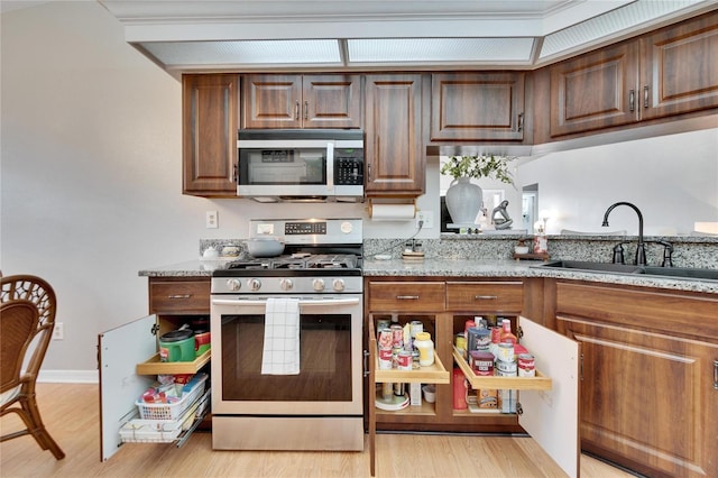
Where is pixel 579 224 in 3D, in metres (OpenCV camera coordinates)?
(2.66, -0.17, 3.60)

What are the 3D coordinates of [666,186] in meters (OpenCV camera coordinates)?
(2.32, -0.39, 2.24)

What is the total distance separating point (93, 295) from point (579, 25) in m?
3.37

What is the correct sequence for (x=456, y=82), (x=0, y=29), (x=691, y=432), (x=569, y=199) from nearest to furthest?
1. (x=691, y=432)
2. (x=456, y=82)
3. (x=0, y=29)
4. (x=569, y=199)

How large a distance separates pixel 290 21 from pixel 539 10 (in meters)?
1.19

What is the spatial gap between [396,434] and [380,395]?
20 centimetres

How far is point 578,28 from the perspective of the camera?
1.43 m

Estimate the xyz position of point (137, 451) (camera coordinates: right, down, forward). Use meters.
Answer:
(-1.10, 1.06, 1.49)

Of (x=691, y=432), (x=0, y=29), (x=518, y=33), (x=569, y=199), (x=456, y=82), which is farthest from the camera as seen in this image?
(x=569, y=199)

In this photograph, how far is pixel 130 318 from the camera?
7.09 feet

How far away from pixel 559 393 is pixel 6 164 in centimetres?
367

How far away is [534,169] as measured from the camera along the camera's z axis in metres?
4.29

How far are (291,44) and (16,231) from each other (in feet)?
7.90

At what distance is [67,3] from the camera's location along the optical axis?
2096 millimetres

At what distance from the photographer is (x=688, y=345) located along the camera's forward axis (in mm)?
1158

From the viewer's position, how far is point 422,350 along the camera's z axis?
141cm

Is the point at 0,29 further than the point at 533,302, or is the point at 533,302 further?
the point at 0,29

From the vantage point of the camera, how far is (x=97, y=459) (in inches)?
57.0

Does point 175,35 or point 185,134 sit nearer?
point 175,35

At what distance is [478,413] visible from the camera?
156 centimetres

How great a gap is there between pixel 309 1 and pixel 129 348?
1.81 metres

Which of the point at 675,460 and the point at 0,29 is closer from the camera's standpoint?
the point at 675,460

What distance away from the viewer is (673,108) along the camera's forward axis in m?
1.38
